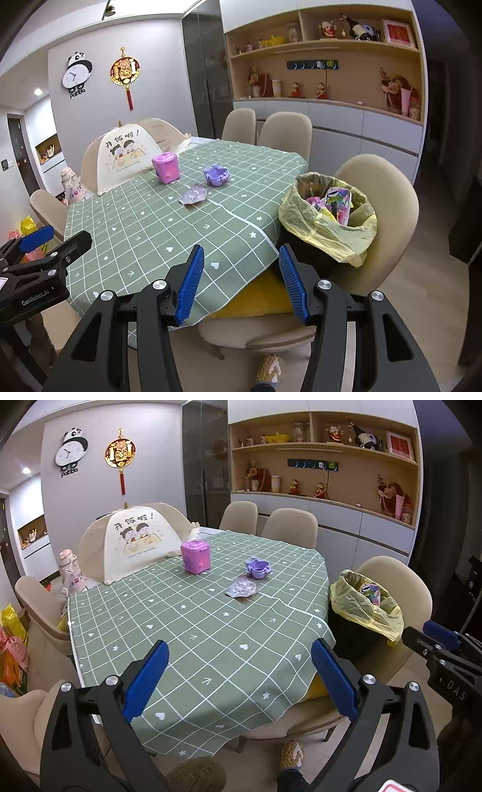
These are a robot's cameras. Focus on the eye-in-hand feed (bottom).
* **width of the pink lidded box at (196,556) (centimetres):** 9.0
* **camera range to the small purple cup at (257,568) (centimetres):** 58.3
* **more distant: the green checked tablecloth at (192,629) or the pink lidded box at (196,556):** pink lidded box
